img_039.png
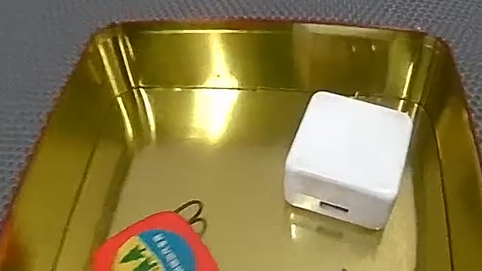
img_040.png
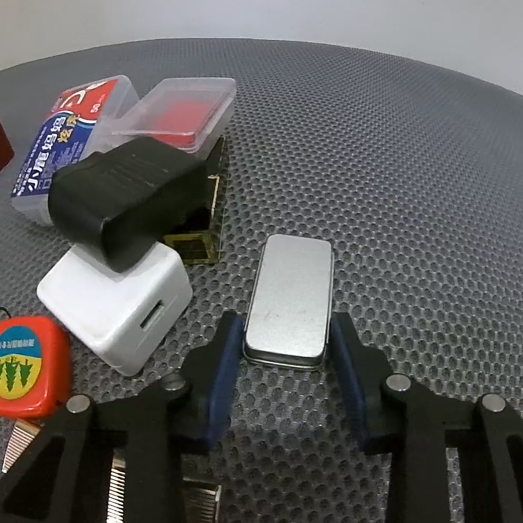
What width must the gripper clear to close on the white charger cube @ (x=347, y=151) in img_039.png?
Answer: Looks like 4.8cm.
